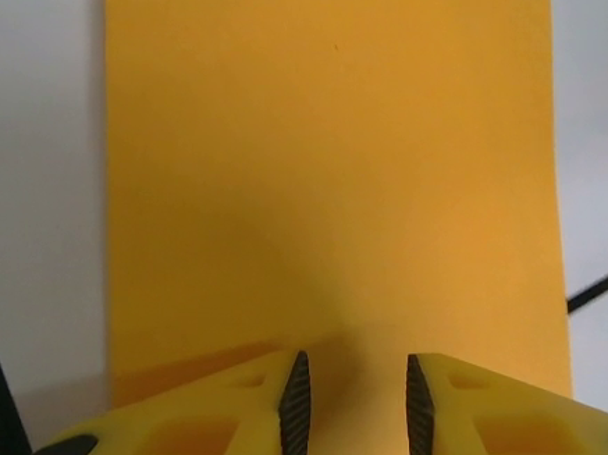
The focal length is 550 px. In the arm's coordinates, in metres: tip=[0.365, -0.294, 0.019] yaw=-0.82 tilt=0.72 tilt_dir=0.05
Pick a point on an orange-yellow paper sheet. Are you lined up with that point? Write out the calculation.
Orange-yellow paper sheet: pixel (330, 146)
Spot straight below the gripper: (336, 365)
Error right in the image: about -0.002 m
Error up in the image: about 0.040 m
Image right, in the arm's axes = (cos(yaw), sin(yaw)) = (cos(-0.82), sin(-0.82)) = (0.682, -0.731)
Image up, in the arm's axes = (-sin(yaw), cos(yaw)) = (0.731, 0.682)
Move = error right * image right + error up * image up = -0.002 * (0.682, -0.731) + 0.040 * (0.731, 0.682) = (0.028, 0.029) m
New position = tip + move = (0.365, -0.294) + (0.028, 0.029) = (0.393, -0.265) m
Distance to move = sqrt(0.028^2 + 0.029^2) = 0.040 m
Lined up (within 0.02 m)? 0.040 >= 0.02, so no
